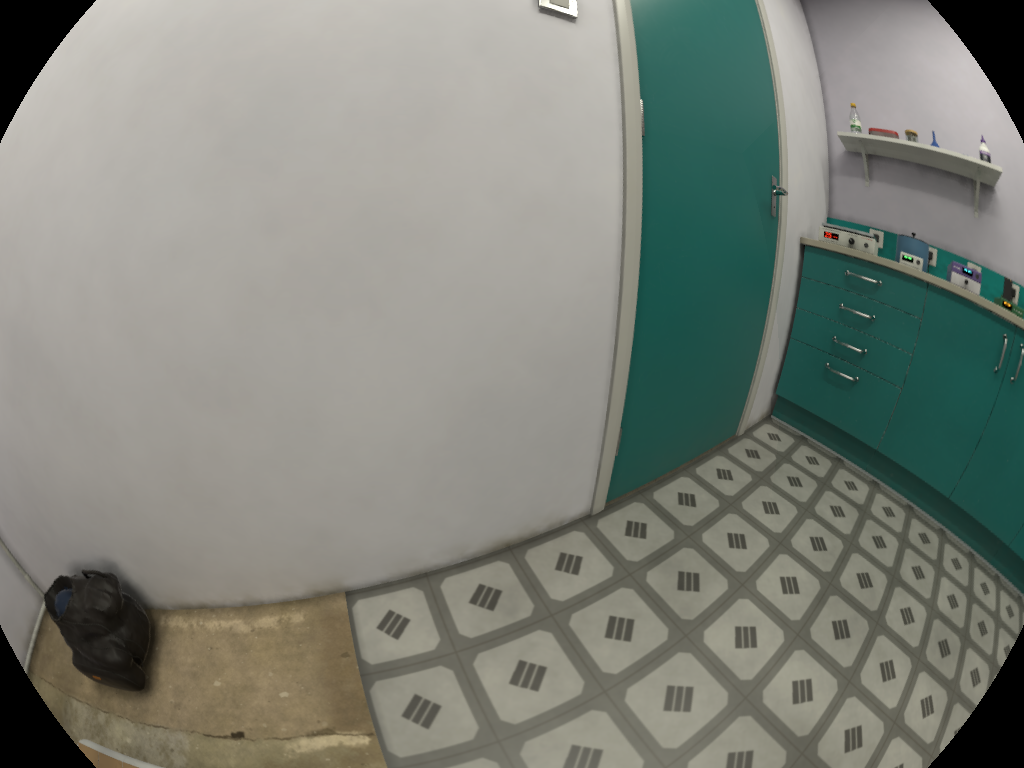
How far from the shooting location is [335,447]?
54.8 cm

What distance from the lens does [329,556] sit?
2.063 ft

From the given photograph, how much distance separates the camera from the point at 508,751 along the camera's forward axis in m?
0.37

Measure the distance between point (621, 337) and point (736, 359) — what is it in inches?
25.38

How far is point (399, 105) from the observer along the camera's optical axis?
1.225 ft

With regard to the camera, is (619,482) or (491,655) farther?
(619,482)

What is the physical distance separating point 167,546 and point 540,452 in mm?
944

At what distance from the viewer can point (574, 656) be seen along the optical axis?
1.840ft

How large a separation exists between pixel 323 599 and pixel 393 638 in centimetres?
22.3

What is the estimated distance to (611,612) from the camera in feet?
2.15

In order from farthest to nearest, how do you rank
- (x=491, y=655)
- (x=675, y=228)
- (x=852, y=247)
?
(x=852, y=247), (x=675, y=228), (x=491, y=655)

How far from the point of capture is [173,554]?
0.44 metres

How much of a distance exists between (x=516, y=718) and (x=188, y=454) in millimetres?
793

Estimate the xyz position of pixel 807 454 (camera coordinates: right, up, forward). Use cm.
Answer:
(131.9, -31.5, 109.7)

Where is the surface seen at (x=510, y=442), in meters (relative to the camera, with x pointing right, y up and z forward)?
(-0.003, -0.124, 0.714)

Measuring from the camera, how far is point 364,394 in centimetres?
53.8

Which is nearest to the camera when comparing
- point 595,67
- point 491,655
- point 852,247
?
point 595,67

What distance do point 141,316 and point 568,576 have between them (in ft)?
3.45

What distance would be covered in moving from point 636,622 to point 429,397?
0.69 metres

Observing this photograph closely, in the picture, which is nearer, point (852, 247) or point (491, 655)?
point (491, 655)

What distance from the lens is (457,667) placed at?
54.0cm

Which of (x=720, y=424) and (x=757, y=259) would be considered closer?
(x=757, y=259)

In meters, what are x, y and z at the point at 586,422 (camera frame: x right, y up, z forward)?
(0.176, -0.091, 0.791)
